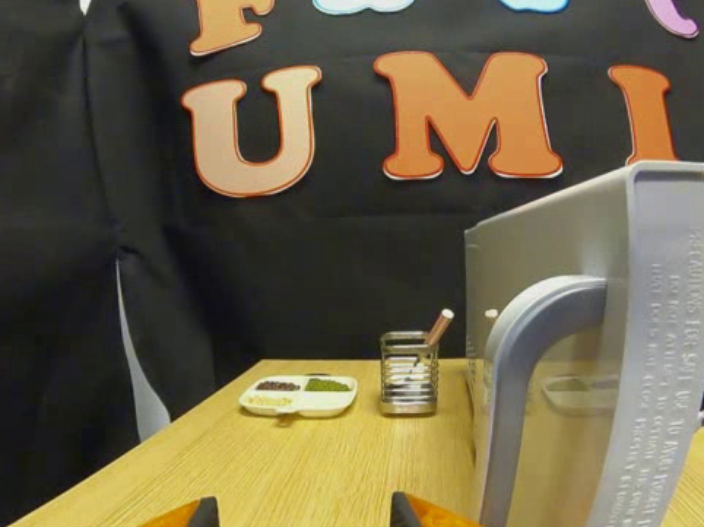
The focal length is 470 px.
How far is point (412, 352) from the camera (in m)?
0.595
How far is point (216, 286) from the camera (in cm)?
106.7
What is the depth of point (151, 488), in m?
0.398
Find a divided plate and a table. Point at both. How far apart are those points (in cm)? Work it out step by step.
Divided plate: at (300, 394), depth: about 66.7 cm
Table: at (292, 504), depth: about 37.3 cm
Offset across the image: about 5.0 cm
Depth offset = 66.7 - 37.3 = 29.4 cm
Total distance = sqrt(offset across the image^2 + depth offset^2) = sqrt(5.0^2 + 29.4^2) = 29.8 cm
